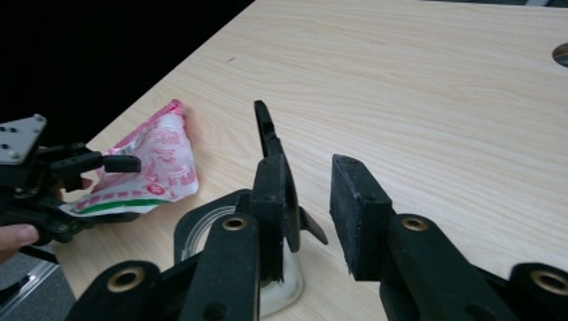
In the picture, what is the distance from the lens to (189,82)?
505 mm

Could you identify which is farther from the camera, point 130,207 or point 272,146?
point 130,207

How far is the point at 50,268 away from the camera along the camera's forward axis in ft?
3.80

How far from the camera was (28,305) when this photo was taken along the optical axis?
108.9 cm

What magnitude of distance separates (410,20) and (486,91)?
0.18 meters

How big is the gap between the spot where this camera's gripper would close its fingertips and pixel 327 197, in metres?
0.19

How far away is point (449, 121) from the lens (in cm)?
30.3

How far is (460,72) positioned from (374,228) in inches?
13.40

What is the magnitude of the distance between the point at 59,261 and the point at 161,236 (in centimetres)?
14.1

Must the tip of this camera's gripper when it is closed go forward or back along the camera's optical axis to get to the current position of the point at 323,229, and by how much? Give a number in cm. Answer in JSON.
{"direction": "forward", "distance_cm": 16.2}

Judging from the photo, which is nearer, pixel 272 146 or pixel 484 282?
pixel 484 282

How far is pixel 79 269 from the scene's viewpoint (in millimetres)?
334

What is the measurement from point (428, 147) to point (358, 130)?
7.5 cm

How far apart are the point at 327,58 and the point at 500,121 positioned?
235mm

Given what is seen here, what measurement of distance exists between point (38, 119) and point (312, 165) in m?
0.27

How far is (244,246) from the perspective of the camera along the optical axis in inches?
2.48

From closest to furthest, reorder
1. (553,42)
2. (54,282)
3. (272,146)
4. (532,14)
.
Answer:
(272,146), (553,42), (532,14), (54,282)

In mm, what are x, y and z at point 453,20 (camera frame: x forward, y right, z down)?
(396, 233, -192)

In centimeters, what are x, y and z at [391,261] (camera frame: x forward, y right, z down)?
(7.2, 2.7, 2.5)

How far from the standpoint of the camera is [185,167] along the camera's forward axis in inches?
13.74

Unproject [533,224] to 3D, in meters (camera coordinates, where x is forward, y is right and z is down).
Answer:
(0.225, 0.195, 0.050)

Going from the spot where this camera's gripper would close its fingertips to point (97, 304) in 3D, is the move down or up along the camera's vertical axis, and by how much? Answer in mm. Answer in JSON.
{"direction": "down", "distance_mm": 19}

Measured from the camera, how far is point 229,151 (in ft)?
1.23

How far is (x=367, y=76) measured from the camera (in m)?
0.38

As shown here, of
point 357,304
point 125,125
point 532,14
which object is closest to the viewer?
point 357,304

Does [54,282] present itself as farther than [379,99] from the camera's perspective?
Yes

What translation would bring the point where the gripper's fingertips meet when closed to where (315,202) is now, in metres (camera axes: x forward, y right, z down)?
(0.181, 0.023, 0.036)
